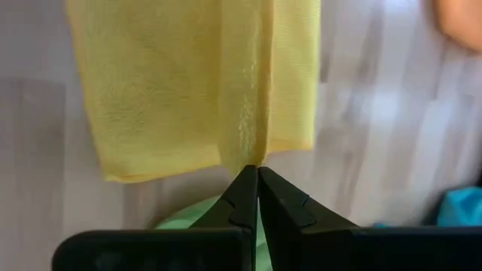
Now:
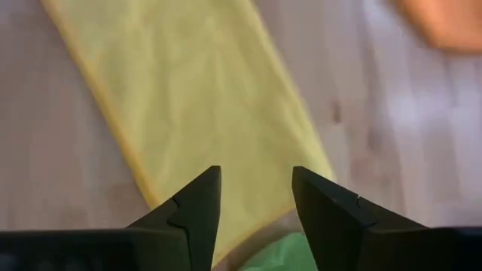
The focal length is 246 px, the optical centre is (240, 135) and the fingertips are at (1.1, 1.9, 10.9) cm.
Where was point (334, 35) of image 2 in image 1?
out of view
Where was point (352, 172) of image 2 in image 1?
[320, 138]
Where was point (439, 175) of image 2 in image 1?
[395, 164]
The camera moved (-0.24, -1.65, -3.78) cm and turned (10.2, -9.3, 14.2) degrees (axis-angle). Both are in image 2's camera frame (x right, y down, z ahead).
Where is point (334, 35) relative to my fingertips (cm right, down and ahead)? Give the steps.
Match in image 1: out of view, so can't triangulate
Depth by eye ≈ 22.9 cm
Right of the camera ≈ 8.8 cm
Down from the camera ≈ -9.5 cm
Offset = (right, down, depth) - fingertips = (8.8, -9.5, 22.9) - (1.1, 1.9, 10.9) = (7.7, -11.4, 12.0) cm
Between the fingers? no
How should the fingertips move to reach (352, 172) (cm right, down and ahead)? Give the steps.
Match in image 1: (320, 138)
Lens distortion: small
Without the rotation = (320, 138) rotated by (-10.2, 9.3, -14.2) degrees = (372, 157)
Disparity in x = 372 - 352 = 20 px
Pixels from centre = 372 - 240 = 132 px
Depth = (focal length × move right - pixels from centre × move ahead) / disparity = (246 × (-0.24) - 132 × (-3.78)) / 20 = (-59.04 - (-498.96)) / 20 = 439.92 / 20 = 22.0 cm
Right of the camera ≈ 10.2 cm
Down from the camera ≈ 3.3 cm
Offset = (right, down, depth) - fingertips = (10.2, 3.3, 22.0) - (1.1, 1.9, 10.9) = (9.1, 1.4, 11.1) cm
Between the fingers? no
